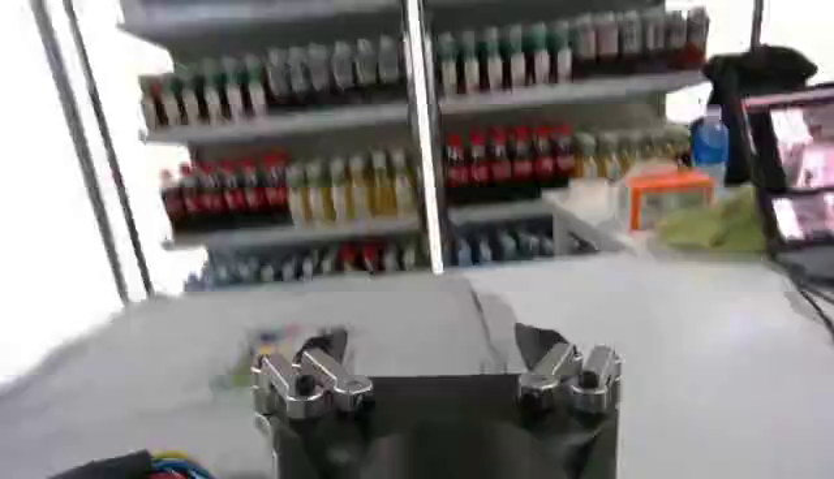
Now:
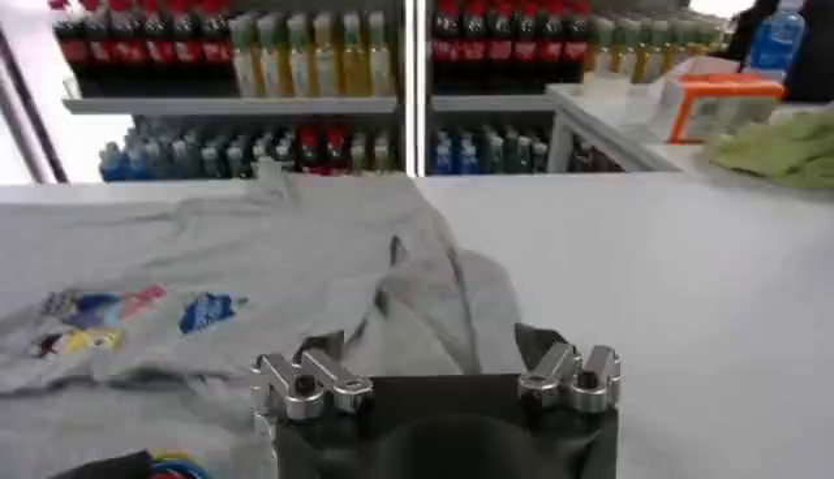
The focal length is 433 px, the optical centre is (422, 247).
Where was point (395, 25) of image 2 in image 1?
[414, 160]
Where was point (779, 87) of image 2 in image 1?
[708, 179]
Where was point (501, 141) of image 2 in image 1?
[513, 243]
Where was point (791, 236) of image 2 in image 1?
[703, 290]
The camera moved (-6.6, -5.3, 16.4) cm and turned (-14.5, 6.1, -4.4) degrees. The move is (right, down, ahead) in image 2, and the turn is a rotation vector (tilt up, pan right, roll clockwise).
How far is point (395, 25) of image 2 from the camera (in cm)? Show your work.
Same point in image 1: (414, 160)
Lens distortion: small
Without the rotation = (414, 160) rotated by (14.5, -6.1, 4.4) degrees = (376, 34)
Shift in x = 376 − 395 = -19 px
Pixels from centre = 376 − 422 = -46 px
Depth = (focal length × move right − pixels from centre × move ahead) ÷ shift = (433 × (-6.6) − (-46) × 16.4) ÷ (-19) = (-2857.8 − (-754.4)) ÷ (-19) = -2103.4 ÷ (-19) = 110.7 cm
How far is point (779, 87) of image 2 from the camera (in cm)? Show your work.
Same point in image 1: (708, 179)
Lens distortion: small
Without the rotation = (708, 179) rotated by (14.5, -6.1, 4.4) degrees = (670, 89)
Shift in x = 670 − 779 = -109 px
Pixels from centre = 670 − 422 = 248 px
Depth = (focal length × move right − pixels from centre × move ahead) ÷ shift = (433 × (-6.6) − 248 × 16.4) ÷ (-109) = (-2857.8 − 4067.2) ÷ (-109) = -6925 ÷ (-109) = 63.5 cm
